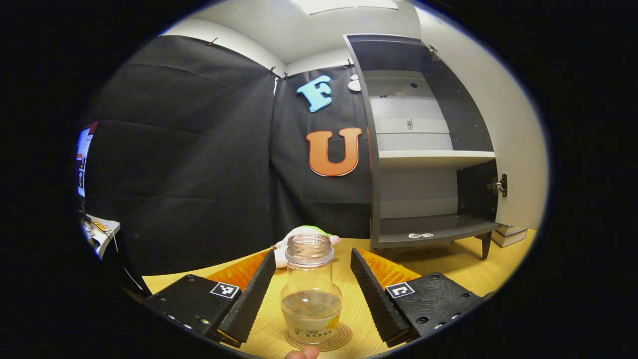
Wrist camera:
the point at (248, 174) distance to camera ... 31 inches
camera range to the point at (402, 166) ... 17 inches
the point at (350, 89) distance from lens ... 32 inches
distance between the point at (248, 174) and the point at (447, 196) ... 37 inches
